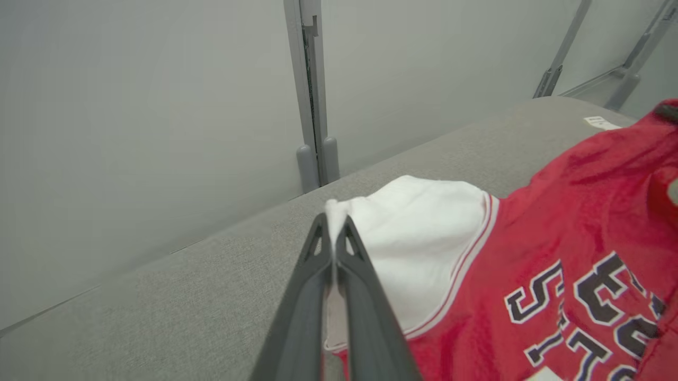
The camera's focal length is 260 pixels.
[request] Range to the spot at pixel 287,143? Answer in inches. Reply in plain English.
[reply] Approximately 23.9 inches.
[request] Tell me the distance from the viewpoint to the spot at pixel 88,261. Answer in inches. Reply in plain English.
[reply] 20.2 inches, roughly.
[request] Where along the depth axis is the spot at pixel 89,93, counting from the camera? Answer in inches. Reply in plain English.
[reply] The depth is 14.2 inches.
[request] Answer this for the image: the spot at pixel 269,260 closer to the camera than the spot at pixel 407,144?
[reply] yes
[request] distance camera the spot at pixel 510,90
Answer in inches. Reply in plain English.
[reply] It's roughly 37.5 inches from the lens.
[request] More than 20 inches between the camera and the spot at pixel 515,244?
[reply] no
